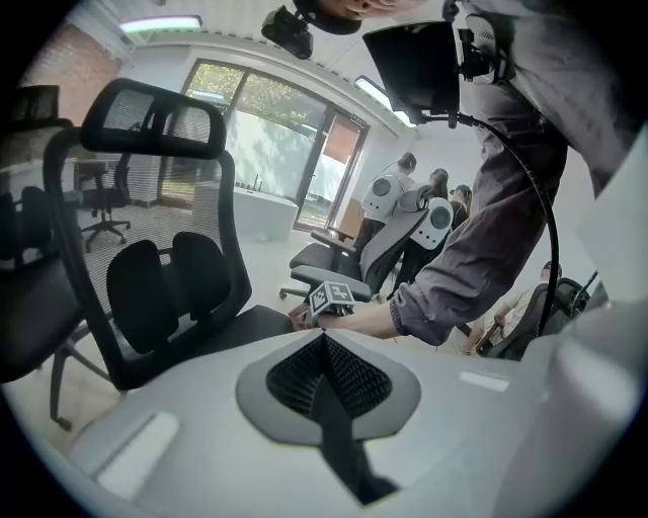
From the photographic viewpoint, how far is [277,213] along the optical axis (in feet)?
6.87

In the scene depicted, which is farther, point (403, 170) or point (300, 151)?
point (300, 151)

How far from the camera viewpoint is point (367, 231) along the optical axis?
62.76 inches

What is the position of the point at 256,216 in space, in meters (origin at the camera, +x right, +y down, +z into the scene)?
(-0.922, -0.543, 1.996)

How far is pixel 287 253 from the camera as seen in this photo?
1.98 m

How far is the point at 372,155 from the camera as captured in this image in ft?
9.06

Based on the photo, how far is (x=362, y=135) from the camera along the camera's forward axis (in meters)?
2.69

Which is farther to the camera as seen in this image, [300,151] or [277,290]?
[300,151]

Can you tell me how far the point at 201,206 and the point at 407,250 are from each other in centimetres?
160.2

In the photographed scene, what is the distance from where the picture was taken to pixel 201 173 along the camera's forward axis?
0.33 m

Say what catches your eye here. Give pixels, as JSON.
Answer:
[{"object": "chair", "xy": [171, 292]}]

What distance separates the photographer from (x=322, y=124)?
2428 millimetres

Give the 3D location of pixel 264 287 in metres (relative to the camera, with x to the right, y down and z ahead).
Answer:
(-0.503, 0.284, 1.257)

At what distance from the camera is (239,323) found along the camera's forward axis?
0.44 metres

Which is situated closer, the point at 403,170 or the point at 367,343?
the point at 367,343

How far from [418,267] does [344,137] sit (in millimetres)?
2896

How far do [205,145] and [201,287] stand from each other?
1.265 ft

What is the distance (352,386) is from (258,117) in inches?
131.06
